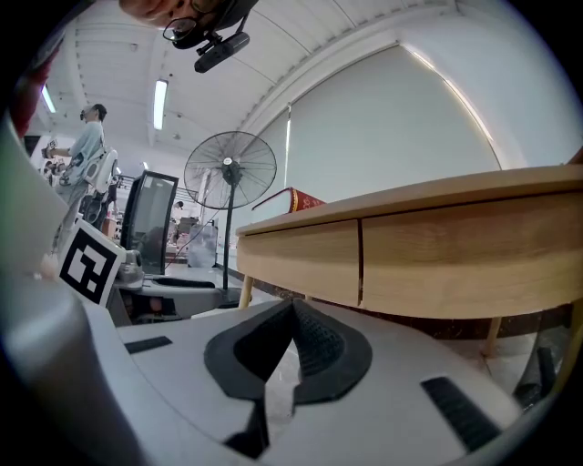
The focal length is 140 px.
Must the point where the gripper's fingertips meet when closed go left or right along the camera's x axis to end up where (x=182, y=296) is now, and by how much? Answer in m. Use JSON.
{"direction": "left", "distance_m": 0.108}

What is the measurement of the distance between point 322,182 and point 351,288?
108.0 centimetres

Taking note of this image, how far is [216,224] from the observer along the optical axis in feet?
8.66

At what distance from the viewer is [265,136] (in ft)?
6.87

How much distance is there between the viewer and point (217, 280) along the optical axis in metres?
1.46

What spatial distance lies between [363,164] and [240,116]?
2.72m

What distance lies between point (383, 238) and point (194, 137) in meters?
4.11

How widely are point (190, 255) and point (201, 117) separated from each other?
2.76 m

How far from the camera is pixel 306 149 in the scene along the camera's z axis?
1315 millimetres

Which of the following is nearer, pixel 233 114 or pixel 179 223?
pixel 233 114

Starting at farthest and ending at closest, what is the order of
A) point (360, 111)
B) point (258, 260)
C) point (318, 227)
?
point (360, 111)
point (258, 260)
point (318, 227)

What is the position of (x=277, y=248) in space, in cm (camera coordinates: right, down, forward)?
(-3.3, 3.7, 28.2)

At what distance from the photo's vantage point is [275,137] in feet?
5.99

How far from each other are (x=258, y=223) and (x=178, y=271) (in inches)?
87.81

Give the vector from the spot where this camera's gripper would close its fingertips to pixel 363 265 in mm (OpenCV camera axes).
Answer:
(95, -9, 51)

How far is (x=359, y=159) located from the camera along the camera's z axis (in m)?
0.90

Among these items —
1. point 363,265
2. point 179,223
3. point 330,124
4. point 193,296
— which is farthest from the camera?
point 179,223

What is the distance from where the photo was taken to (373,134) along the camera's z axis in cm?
81.6

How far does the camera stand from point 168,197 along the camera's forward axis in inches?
41.61

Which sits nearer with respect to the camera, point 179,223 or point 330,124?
point 330,124

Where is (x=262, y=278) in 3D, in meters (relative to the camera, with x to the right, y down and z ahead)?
(-0.072, 0.114, 0.314)

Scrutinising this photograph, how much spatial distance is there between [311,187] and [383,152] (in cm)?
63.4

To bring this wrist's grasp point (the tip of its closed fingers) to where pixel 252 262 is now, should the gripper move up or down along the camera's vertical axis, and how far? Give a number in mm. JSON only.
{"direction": "down", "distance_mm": 33}

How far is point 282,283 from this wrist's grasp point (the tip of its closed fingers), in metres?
0.16

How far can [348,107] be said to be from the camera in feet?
3.22

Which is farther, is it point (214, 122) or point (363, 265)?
point (214, 122)

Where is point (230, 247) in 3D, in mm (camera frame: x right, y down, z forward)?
(-979, 261, 2018)
